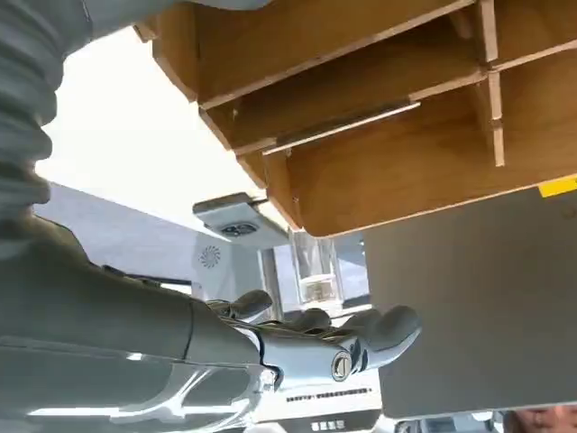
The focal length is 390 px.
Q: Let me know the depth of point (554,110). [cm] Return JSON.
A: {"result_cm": 16.6}
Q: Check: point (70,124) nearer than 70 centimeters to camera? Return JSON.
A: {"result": true}
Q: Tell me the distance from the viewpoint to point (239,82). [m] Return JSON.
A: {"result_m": 0.145}
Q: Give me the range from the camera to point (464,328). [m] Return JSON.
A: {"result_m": 0.263}
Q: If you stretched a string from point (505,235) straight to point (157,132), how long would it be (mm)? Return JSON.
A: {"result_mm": 296}
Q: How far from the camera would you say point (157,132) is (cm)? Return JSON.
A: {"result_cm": 34.7}
